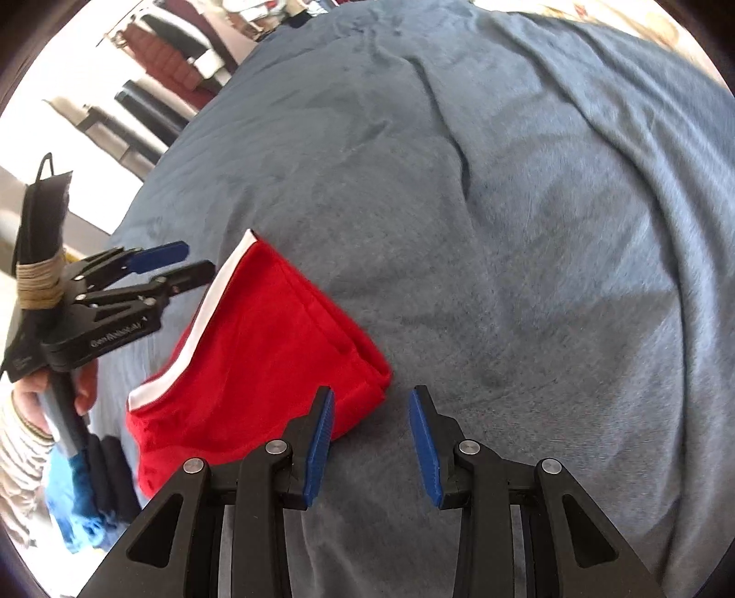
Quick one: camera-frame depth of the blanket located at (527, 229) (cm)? The camera is 13.7 centimetres from the blanket located at (527, 229).
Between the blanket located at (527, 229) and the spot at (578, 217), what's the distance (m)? I'd say 0.034 metres.
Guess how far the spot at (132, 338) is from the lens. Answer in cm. Roughly 11.4 centimetres from the viewpoint.
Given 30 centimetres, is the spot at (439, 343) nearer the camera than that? yes
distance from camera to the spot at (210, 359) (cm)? 21.3 centimetres, roughly.
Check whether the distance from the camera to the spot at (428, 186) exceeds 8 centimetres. yes
